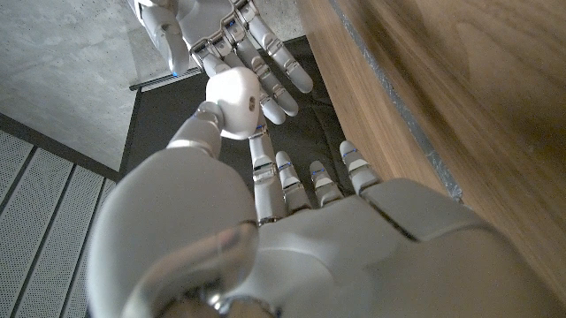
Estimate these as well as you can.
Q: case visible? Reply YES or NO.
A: YES
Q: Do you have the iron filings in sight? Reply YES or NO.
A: NO
